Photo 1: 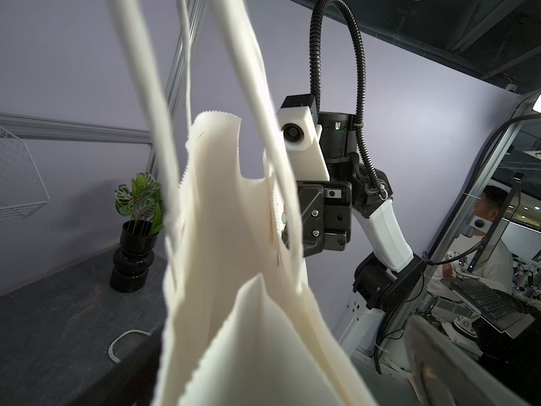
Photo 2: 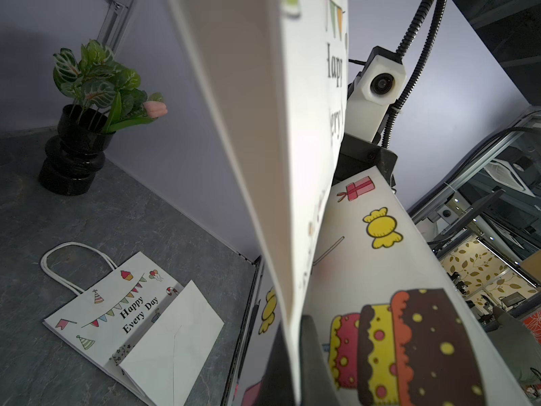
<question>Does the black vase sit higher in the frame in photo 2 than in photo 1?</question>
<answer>Yes</answer>
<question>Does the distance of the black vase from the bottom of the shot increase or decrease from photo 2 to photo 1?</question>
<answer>Decrease</answer>
